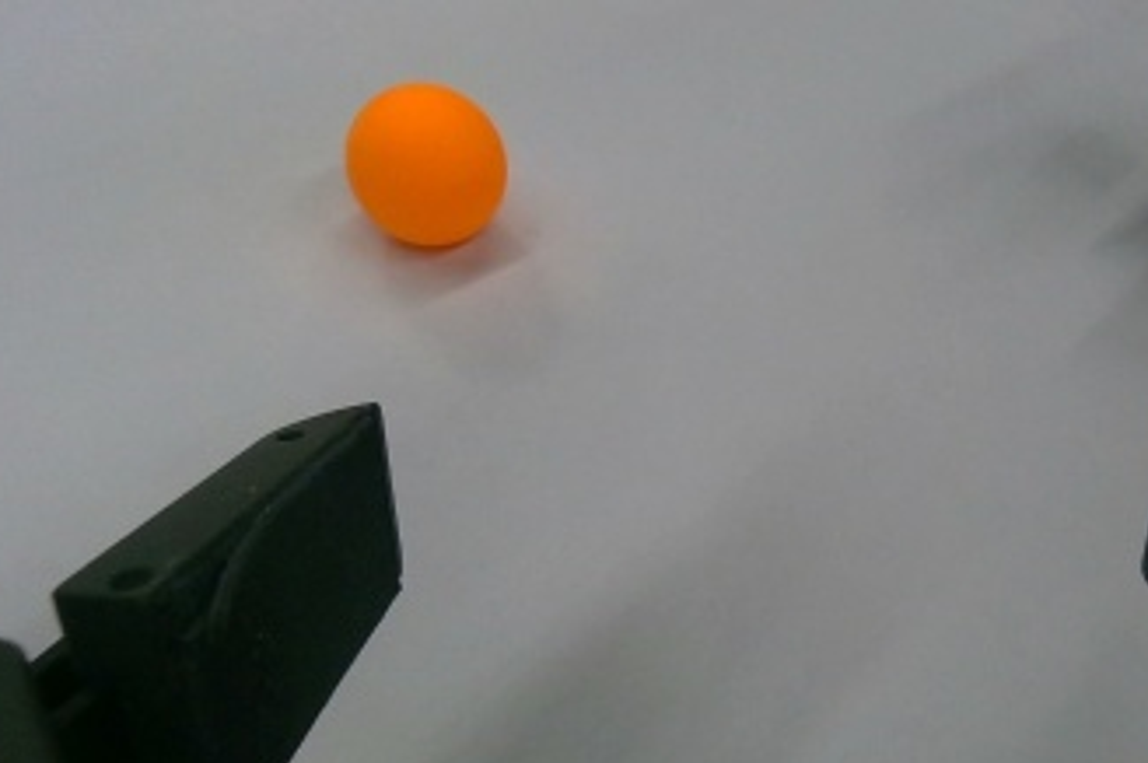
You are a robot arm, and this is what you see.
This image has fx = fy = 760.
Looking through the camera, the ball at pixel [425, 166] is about 18 centimetres away.
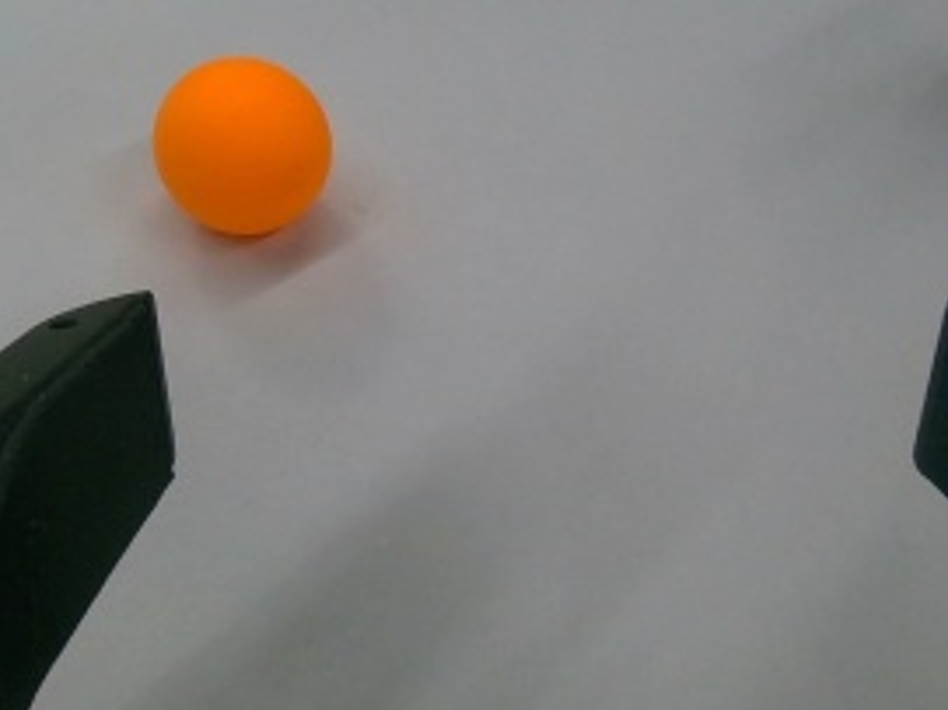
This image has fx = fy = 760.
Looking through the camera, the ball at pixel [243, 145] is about 16 centimetres away.
